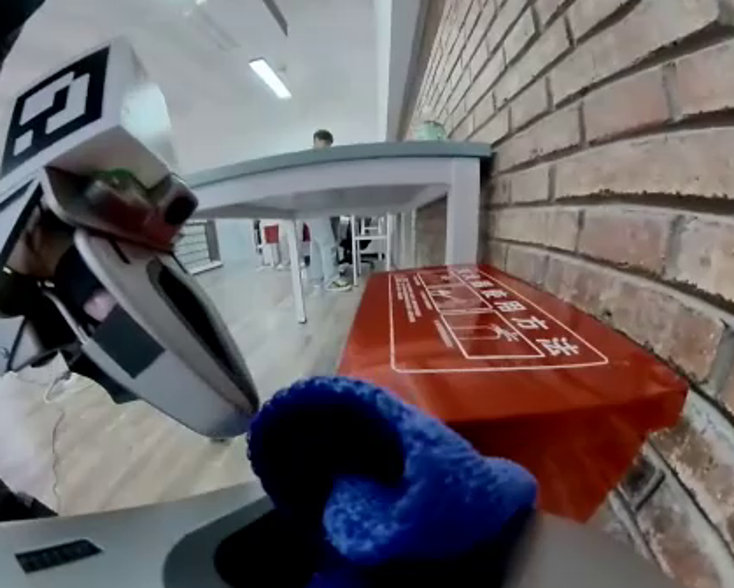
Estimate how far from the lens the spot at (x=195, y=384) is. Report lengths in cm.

about 8.3 centimetres

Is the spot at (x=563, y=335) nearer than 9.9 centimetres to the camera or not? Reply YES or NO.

NO

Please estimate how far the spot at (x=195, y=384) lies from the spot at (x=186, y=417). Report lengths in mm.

about 18 millimetres

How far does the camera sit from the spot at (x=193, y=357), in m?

about 0.087 metres

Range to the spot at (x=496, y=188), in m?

about 0.467 metres

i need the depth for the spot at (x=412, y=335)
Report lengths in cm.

about 17.6 centimetres

